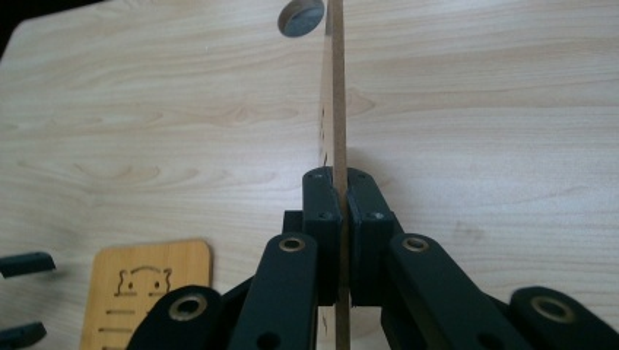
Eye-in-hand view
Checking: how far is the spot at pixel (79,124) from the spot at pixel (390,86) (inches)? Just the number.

15.1

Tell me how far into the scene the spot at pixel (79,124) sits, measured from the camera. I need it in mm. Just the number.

397

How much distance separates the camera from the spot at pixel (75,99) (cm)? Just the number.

41.6

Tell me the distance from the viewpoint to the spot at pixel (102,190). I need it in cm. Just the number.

34.6

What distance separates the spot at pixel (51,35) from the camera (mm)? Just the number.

489

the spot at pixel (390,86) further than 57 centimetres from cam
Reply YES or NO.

NO

